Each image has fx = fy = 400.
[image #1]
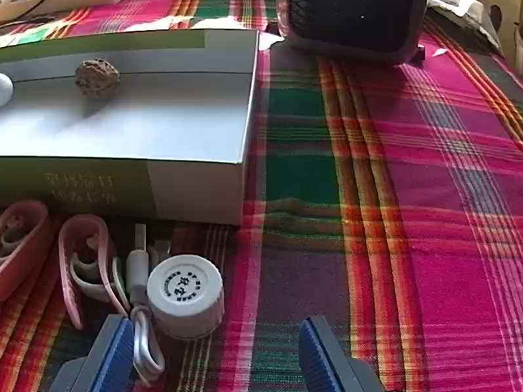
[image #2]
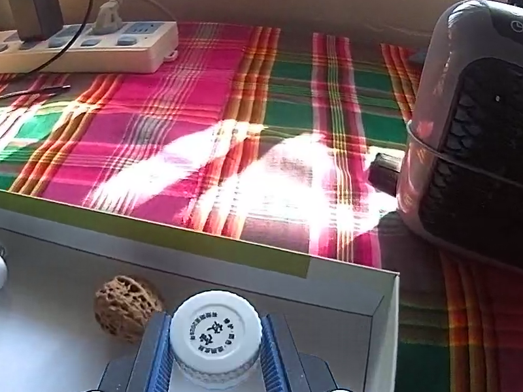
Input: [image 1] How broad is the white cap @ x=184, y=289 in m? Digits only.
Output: 0.026
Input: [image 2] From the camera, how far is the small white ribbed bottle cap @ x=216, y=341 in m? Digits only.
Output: 0.109
